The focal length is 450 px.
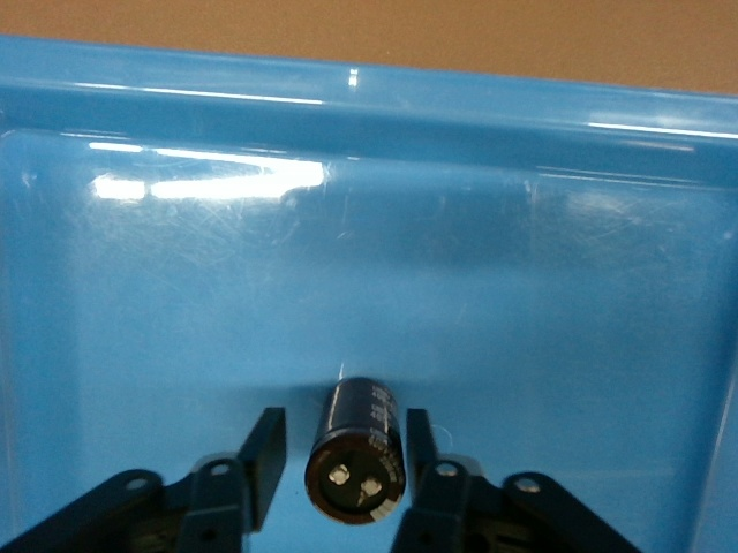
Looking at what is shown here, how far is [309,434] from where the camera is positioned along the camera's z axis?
0.589ft

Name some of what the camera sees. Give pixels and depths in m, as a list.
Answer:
- blue tray (484,173): 0.161 m

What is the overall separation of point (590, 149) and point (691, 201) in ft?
0.174

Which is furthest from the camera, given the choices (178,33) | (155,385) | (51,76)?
(155,385)

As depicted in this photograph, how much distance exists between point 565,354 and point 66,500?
0.699 feet

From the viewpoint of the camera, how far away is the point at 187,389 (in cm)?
17.7

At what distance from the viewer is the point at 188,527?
0.289 ft

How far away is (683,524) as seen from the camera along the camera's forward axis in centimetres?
18.6

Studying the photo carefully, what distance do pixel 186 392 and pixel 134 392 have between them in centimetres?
2.1

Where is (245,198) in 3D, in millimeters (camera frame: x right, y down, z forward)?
(-47, -30, 163)

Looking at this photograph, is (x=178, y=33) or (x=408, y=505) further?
(x=408, y=505)

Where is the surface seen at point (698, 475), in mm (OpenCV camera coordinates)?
(134, 80, 182)

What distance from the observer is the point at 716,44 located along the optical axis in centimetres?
15.5

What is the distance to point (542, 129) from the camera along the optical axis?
0.434ft

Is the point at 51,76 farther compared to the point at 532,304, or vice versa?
the point at 532,304

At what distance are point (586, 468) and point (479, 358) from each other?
2.60 inches

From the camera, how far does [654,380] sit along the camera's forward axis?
17.5 centimetres

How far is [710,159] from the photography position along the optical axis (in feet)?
0.466
